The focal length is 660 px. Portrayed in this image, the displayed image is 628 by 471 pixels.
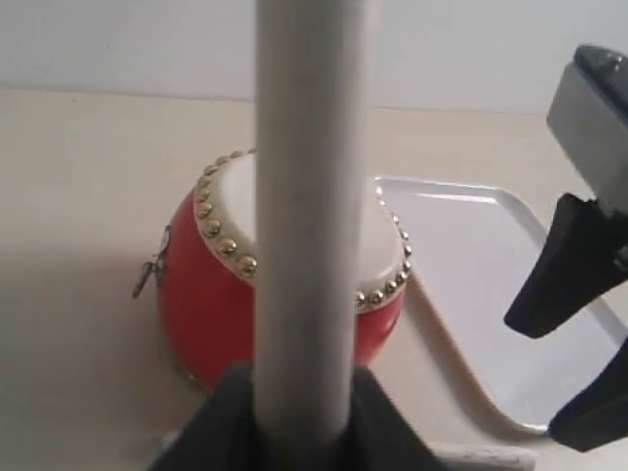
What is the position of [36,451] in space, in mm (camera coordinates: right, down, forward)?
(-132, 103, 314)

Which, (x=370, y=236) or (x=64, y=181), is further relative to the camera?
(x=64, y=181)

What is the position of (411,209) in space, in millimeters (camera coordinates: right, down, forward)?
(89, -24, 604)

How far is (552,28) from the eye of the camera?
78.8cm

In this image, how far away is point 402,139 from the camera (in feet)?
2.317

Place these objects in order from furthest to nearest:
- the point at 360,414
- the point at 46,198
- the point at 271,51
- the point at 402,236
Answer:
the point at 46,198 → the point at 402,236 → the point at 360,414 → the point at 271,51

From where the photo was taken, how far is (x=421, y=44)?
70.5cm

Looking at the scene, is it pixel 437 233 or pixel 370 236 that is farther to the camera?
pixel 437 233

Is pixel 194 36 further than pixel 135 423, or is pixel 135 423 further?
pixel 194 36

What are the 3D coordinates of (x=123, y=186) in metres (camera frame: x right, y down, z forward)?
(-0.140, -0.036, 0.483)

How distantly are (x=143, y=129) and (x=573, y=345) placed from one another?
1.288ft

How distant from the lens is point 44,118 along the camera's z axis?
50.9 centimetres

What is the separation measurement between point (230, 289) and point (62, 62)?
12.38 inches

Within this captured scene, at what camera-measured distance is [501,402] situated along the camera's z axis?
0.456 metres

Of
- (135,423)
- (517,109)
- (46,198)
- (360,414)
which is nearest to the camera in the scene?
(360,414)

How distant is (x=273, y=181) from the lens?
0.245 ft

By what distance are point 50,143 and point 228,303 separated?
0.823ft

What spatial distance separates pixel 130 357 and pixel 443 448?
197 millimetres

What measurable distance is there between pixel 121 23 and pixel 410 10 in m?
0.289

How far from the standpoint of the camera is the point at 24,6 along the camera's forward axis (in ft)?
1.589

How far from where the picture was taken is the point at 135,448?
0.333 metres

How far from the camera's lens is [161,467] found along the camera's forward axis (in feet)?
0.264
